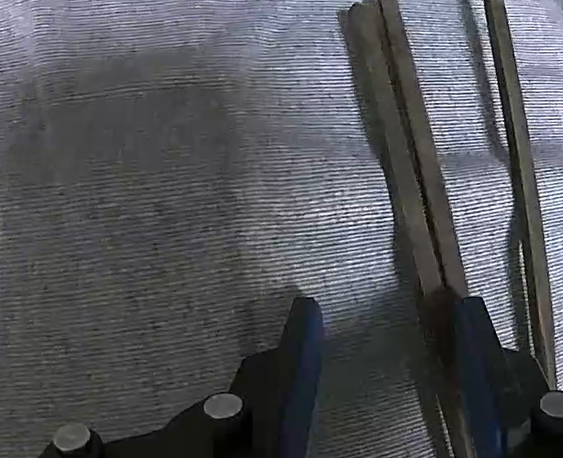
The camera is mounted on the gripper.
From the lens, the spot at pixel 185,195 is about 13.2 cm away.
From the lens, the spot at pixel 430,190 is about 14.0 cm away.
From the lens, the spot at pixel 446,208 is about 13.9 cm away.
